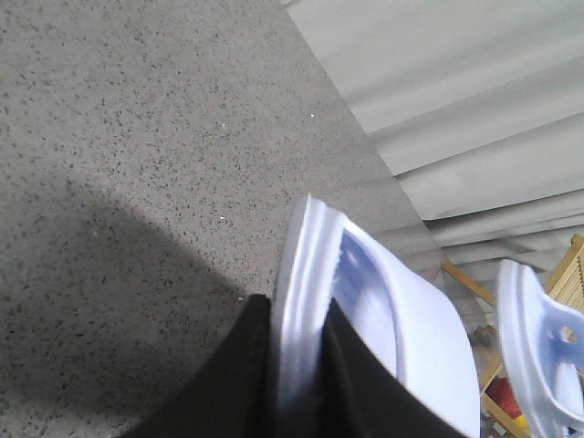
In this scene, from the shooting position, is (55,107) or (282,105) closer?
(55,107)

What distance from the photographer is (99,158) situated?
252mm

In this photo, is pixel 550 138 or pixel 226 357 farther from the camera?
pixel 550 138

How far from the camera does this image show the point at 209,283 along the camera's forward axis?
309 mm

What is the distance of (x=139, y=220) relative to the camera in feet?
0.878

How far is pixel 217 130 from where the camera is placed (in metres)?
0.359

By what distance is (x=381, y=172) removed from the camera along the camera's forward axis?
0.742 meters

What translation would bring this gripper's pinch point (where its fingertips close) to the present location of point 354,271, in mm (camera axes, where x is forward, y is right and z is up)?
(41, 22, 8)

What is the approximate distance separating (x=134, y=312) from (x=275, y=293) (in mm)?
177

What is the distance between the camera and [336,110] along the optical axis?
614 millimetres

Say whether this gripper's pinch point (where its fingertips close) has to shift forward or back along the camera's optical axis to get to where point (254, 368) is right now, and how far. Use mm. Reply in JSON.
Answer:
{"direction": "back", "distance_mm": 37}

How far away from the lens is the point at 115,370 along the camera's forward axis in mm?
232

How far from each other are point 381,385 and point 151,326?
0.210m

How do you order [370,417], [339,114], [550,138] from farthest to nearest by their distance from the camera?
[550,138]
[339,114]
[370,417]

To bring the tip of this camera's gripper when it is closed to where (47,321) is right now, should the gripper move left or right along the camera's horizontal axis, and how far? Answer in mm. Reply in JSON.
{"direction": "left", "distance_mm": 111}

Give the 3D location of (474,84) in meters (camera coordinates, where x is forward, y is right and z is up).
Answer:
(0.611, 0.246, 0.157)

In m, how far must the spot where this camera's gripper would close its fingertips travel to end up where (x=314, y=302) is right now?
0.024

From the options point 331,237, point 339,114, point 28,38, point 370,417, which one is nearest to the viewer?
point 370,417

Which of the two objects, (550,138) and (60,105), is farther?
(550,138)

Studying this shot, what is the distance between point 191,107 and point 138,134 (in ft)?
0.207

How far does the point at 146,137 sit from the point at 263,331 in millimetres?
225

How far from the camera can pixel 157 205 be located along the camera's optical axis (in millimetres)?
283

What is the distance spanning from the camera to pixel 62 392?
0.676ft

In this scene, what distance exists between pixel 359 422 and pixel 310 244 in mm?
44

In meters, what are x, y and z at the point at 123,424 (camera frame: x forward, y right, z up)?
(0.229, -0.085, -0.113)

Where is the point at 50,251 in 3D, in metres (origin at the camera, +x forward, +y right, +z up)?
(0.216, -0.115, -0.024)

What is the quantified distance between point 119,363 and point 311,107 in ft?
1.247
